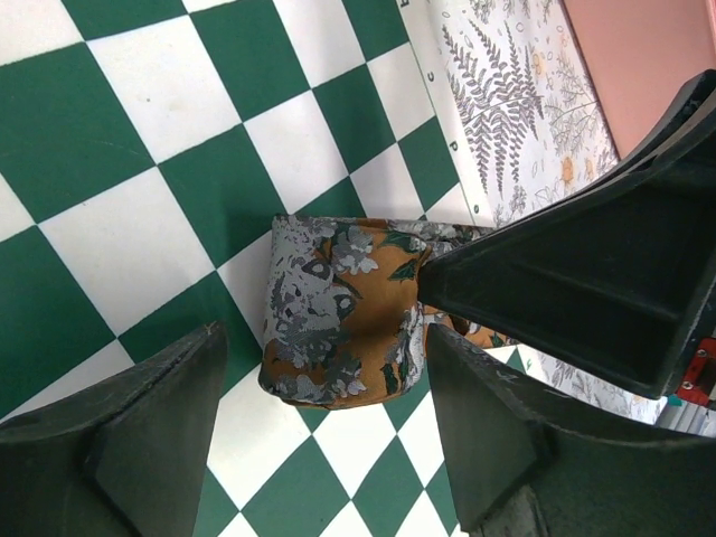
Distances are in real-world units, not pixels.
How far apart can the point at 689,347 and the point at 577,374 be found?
252 millimetres

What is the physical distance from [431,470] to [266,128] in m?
0.177

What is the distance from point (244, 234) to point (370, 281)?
5.1 cm

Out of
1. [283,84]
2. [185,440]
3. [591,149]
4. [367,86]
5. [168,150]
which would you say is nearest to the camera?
[185,440]

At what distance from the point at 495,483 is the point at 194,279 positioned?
105mm

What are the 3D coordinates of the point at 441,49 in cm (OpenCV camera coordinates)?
(4.3, -11.5, 25.5)

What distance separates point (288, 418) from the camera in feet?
0.575

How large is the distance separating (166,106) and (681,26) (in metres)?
0.357

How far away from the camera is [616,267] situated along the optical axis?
15.1 cm

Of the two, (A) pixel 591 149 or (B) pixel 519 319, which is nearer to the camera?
(B) pixel 519 319

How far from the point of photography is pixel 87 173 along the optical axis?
0.129 metres

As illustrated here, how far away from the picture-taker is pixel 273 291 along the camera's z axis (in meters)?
0.147

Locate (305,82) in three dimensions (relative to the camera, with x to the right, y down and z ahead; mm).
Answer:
(-20, -72, 186)

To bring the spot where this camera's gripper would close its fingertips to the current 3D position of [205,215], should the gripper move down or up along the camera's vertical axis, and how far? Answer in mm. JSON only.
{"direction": "up", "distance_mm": 38}

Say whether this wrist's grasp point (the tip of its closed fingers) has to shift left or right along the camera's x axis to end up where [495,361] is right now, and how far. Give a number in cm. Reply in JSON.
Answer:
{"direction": "right", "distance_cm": 4.1}

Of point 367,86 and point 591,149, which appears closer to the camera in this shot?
point 367,86

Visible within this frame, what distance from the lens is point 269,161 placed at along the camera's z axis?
0.173 meters

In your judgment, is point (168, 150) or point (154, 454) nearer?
point (154, 454)

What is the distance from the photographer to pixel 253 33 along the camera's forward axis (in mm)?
169

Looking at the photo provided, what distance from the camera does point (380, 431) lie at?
0.211m

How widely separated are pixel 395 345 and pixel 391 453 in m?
0.091

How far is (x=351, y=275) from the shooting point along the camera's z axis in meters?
0.140

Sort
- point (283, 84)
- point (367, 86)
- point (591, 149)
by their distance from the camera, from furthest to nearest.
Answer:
point (591, 149) > point (367, 86) > point (283, 84)

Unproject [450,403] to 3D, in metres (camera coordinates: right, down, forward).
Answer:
(0.023, 0.034, 0.121)

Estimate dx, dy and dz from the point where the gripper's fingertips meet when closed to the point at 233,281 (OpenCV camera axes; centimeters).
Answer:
(-3.2, -1.6, 1.2)

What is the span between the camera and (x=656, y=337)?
0.480 feet

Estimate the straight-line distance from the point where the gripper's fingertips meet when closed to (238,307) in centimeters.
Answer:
3.4
